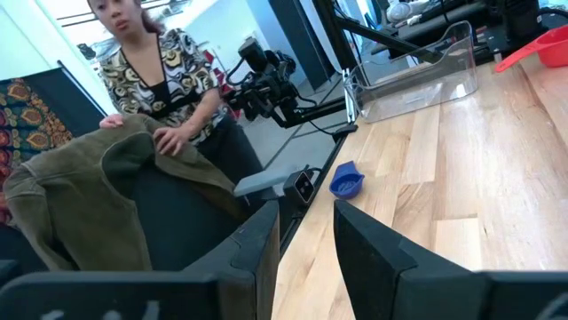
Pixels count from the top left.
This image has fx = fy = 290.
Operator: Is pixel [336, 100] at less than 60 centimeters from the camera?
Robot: No.
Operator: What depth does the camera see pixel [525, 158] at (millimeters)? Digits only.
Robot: 347
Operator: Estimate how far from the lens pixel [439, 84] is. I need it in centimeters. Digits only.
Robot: 58
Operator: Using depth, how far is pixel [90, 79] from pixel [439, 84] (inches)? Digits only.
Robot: 104
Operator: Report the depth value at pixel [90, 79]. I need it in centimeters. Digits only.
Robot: 235
